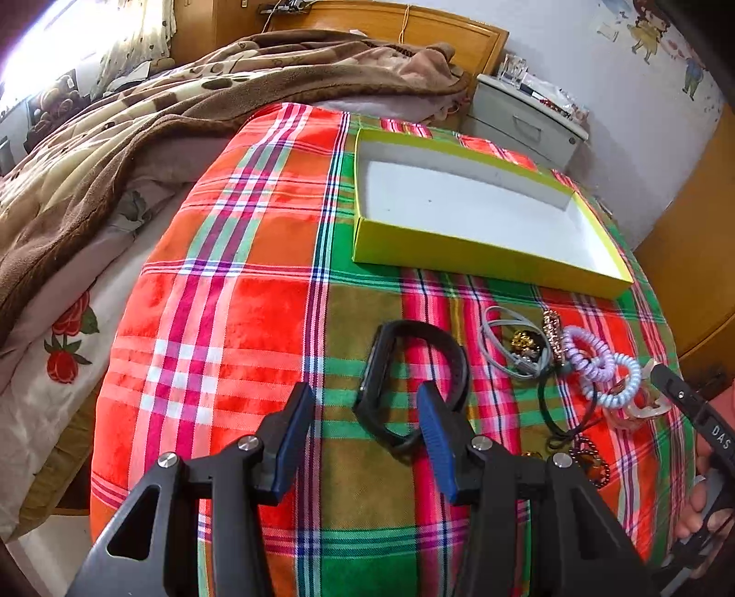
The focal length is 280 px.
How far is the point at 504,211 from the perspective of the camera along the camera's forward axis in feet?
0.78

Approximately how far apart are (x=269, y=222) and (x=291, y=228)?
1.8 centimetres

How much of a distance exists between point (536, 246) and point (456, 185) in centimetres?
9.7

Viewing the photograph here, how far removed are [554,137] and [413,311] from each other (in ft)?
3.01

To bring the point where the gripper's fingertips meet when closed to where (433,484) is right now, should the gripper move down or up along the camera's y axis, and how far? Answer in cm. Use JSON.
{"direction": "down", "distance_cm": 4.4}

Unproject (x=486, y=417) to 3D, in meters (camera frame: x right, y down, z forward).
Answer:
(0.066, 0.054, 0.134)

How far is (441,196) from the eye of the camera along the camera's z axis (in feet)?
0.75

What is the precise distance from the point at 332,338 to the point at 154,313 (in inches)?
4.15

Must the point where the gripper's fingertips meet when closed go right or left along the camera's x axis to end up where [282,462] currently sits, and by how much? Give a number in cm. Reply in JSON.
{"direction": "left", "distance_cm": 2.3}

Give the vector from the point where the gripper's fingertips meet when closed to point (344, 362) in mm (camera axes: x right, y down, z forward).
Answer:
(-9, -12, 8)

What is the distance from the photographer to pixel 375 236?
155 mm

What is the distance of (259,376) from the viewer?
0.13 meters

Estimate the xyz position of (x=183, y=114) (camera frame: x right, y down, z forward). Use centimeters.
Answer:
(-29.5, -33.2, 30.4)

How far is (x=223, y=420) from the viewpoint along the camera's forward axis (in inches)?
4.41

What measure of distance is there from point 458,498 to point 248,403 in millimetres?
98

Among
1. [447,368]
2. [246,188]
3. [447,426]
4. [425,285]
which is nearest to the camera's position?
[447,426]

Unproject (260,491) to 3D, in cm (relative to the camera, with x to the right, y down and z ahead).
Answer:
(-2.8, 4.7, 6.2)

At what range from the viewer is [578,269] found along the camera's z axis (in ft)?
0.55

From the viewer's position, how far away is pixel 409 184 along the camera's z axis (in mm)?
231

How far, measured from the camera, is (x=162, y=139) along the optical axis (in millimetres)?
250

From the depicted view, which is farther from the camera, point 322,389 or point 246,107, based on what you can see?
point 246,107

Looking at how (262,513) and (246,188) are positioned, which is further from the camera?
(246,188)

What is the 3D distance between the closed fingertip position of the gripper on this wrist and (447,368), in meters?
0.05

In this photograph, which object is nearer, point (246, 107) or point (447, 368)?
point (447, 368)

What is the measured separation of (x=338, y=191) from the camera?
21.1cm

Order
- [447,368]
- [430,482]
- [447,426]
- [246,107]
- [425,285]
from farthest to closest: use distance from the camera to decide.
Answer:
1. [246,107]
2. [425,285]
3. [447,368]
4. [430,482]
5. [447,426]

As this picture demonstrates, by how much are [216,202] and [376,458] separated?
20.5 cm
